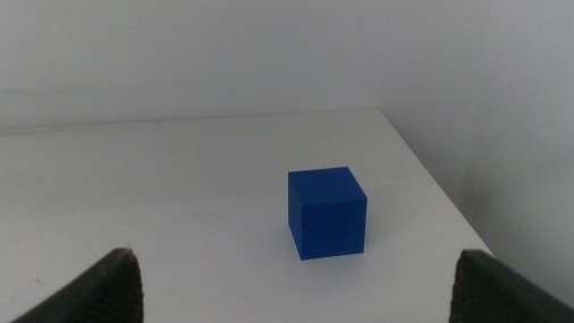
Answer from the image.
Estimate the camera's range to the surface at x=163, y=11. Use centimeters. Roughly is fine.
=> 59
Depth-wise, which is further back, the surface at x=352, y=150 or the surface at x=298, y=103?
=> surface at x=298, y=103
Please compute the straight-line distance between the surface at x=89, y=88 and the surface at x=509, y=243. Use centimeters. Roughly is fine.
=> 54
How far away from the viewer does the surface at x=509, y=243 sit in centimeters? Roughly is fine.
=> 63
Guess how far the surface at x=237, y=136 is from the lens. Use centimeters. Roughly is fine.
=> 61
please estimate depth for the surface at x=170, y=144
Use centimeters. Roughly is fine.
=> 59
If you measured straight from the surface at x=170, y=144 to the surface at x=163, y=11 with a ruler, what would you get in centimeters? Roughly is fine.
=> 15
